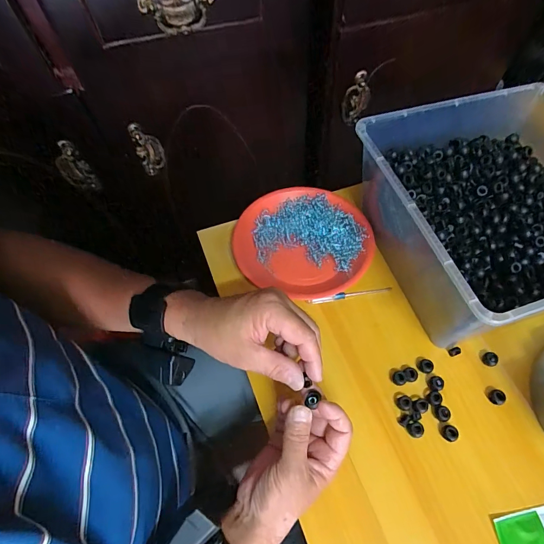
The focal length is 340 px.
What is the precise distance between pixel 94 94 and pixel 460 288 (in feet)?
1.763

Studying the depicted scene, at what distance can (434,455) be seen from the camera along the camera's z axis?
1.130 ft

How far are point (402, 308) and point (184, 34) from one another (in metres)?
0.464

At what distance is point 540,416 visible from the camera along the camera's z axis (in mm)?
359

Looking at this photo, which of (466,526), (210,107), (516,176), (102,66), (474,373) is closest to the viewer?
(466,526)

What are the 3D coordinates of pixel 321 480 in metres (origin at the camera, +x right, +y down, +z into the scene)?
(0.048, 0.197, 0.300)

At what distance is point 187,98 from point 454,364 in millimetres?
538

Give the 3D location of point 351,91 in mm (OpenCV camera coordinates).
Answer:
(135, -290, 590)

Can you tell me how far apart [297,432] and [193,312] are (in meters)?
0.145

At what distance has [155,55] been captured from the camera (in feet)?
1.665

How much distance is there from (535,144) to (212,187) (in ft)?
1.738

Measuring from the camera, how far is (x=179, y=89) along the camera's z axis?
551mm

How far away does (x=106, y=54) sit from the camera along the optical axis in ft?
1.620

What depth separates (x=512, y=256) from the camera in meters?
0.427

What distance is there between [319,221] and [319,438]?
310mm

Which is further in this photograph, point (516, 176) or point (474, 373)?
point (516, 176)

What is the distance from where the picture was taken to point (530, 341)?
0.413m

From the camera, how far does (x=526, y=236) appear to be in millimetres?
433

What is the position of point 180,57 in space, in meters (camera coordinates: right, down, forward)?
(-0.120, -0.288, 0.520)

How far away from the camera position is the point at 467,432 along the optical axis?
0.356 metres

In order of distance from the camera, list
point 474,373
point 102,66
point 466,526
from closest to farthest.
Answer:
point 466,526 < point 474,373 < point 102,66

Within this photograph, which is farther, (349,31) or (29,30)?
(349,31)

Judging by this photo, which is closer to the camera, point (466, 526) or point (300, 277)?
point (466, 526)
